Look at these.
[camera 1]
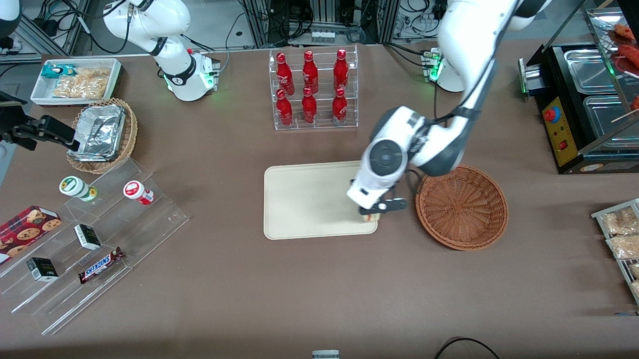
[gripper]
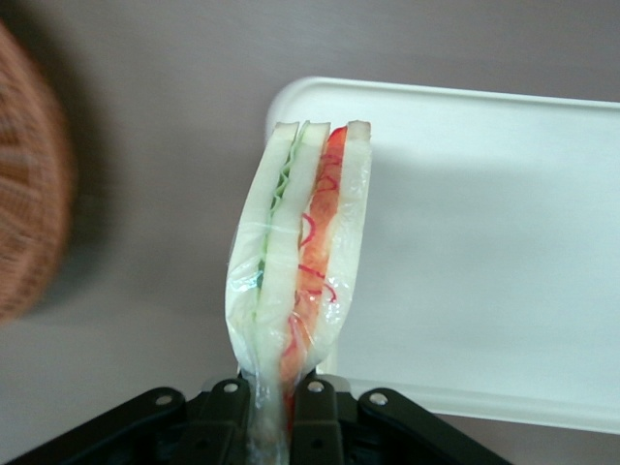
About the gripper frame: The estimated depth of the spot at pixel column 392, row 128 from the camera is 26.3 cm.
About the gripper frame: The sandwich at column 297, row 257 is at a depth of 13.3 cm.
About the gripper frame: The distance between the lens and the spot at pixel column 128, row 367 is 35.8 cm.
